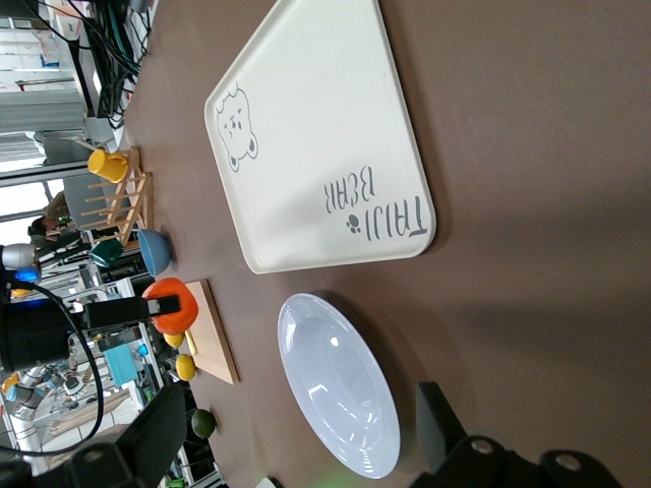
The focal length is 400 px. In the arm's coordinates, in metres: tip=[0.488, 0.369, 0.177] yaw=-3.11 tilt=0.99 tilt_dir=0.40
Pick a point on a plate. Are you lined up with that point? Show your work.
Plate: pixel (340, 388)
Spot straight below the gripper: (528, 269)
Error right in the picture ≈ -0.185 m
Error up in the picture ≈ -0.238 m
Picture right, in the arm's axes = (cos(yaw), sin(yaw)) = (cos(-3.11), sin(-3.11)) = (-1.000, -0.032)
Picture up, in the arm's axes = (-sin(yaw), cos(yaw)) = (0.032, -1.000)
Move = error right · picture right + error up · picture up = -0.185 · (-1.000, -0.032) + (-0.238) · (0.032, -1.000) = (0.177, 0.244) m
Goal = tip + move = (0.488, 0.369) + (0.177, 0.244) = (0.665, 0.613) m
Length of the move = √(0.177² + 0.244²) = 0.301 m
Lined up (within 0.02 m)? 0.301 ≥ 0.02, so no
